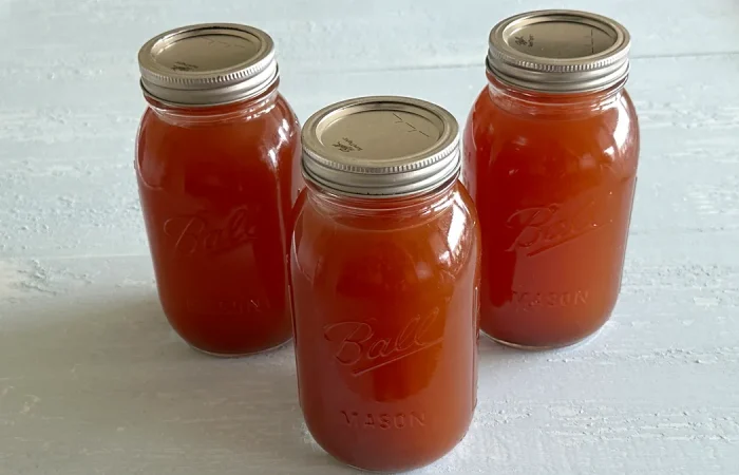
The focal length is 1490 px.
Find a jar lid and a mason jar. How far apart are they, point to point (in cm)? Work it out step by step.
Jar lid: pixel (380, 147), depth ~ 79.5 cm
Mason jar: pixel (385, 284), depth ~ 79.3 cm
Difference across the image ~ 7.3 cm
Depth difference = 79.5 - 79.3 = 0.2 cm
Distance = sqrt(difference across the image**2 + depth difference**2) = sqrt(7.3**2 + 0.2**2) = 7.3 cm
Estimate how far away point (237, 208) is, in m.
0.893
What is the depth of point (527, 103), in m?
0.877
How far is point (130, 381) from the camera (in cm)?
94.4
